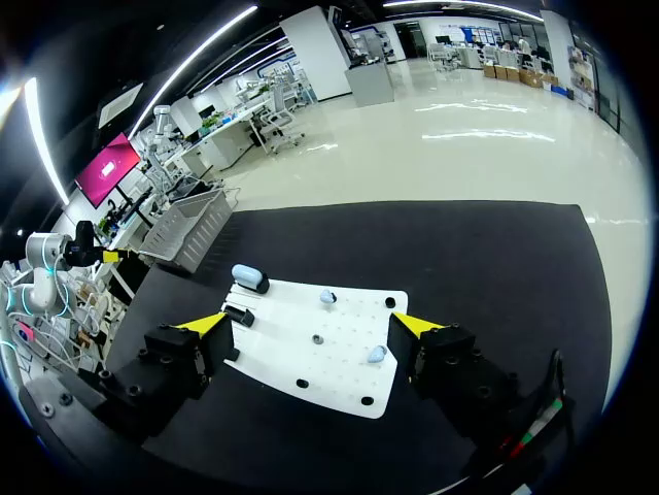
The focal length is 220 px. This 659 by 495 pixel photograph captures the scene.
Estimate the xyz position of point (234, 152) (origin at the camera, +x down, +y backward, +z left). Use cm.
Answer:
(-173.8, -380.5, 162.9)

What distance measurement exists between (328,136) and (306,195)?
1.357 metres

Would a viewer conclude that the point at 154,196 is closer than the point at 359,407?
No

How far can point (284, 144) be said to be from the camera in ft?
10.826

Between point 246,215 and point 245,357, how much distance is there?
1.223ft

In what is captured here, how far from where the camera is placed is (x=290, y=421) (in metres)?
0.195

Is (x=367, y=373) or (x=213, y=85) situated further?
(x=213, y=85)

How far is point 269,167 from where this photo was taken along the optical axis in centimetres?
284.9

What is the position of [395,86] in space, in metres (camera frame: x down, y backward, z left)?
(-3.493, -3.775, -1.769)

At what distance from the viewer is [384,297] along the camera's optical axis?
0.861 feet

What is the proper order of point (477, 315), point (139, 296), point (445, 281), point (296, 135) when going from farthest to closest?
1. point (296, 135)
2. point (139, 296)
3. point (445, 281)
4. point (477, 315)

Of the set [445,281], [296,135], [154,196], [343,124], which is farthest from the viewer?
[296,135]

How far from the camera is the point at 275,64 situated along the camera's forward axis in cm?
466.3

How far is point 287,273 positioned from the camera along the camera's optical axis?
35.9 cm

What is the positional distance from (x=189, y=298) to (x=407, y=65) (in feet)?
24.653

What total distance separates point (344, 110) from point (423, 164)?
8.505 feet

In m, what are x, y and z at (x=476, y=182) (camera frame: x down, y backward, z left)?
(-0.452, -1.305, -1.219)

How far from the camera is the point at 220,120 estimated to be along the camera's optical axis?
379.4 cm

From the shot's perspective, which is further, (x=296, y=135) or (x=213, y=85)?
(x=213, y=85)

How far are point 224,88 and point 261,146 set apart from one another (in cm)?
354.0

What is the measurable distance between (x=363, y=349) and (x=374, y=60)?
14.725ft

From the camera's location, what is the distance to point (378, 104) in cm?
323.6

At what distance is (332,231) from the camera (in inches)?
15.24
